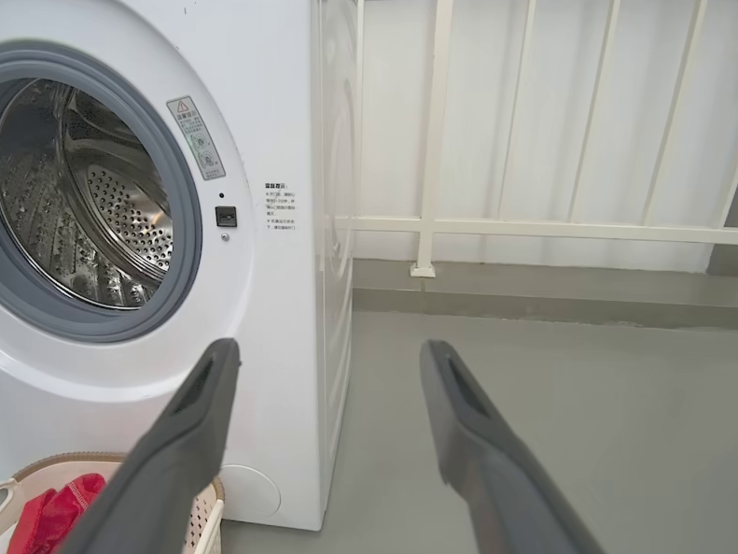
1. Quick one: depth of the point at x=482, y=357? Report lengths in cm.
104.9 cm
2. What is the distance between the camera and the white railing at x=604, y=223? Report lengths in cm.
127.3 cm
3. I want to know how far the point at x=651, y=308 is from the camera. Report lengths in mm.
1233 mm
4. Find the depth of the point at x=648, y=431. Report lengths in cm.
83.8 cm
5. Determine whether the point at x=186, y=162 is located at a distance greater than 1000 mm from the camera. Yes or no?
no
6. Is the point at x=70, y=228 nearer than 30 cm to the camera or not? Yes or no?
no
